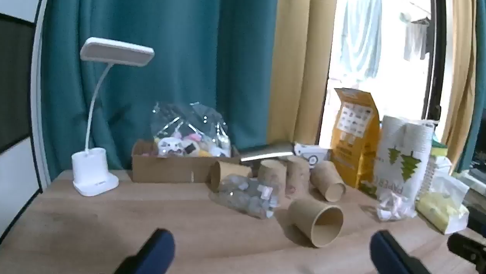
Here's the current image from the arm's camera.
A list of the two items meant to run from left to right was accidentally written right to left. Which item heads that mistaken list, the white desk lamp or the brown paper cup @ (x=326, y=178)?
the brown paper cup
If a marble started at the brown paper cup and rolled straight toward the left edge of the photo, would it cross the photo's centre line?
yes
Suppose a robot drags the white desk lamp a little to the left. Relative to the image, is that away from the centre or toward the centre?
away from the centre
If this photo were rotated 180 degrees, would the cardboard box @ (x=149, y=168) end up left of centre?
no
